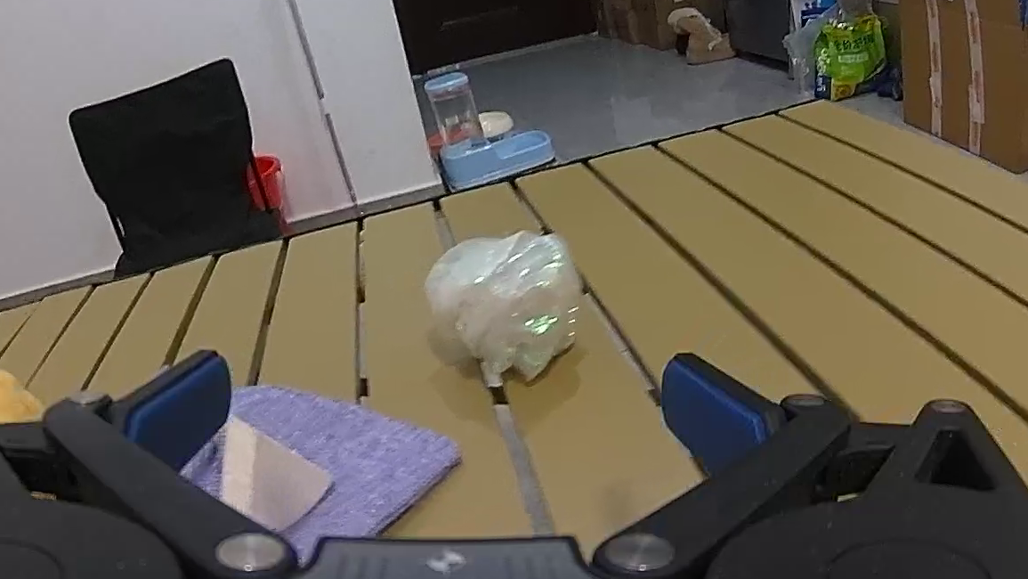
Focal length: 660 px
<question>Treating the image as a 2D array with row 0 at the bottom, is the crumpled plastic wad in a lower-numbered row than the purple pouch? Answer in JSON.</question>
<answer>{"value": "no"}</answer>
<question>Would 'it's to the left of the crumpled plastic wad' be a correct hint for locating the purple pouch in this photo? Answer in JSON.</question>
<answer>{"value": "yes"}</answer>
<question>Approaching the crumpled plastic wad to sweep it apart from the purple pouch: come at it from the right or left, in camera terms? Answer in JSON.</question>
<answer>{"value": "left"}</answer>
<question>If this picture were rotated 90 degrees clockwise, which of the purple pouch or the crumpled plastic wad would be further left? Answer in JSON.</question>
<answer>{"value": "the purple pouch"}</answer>
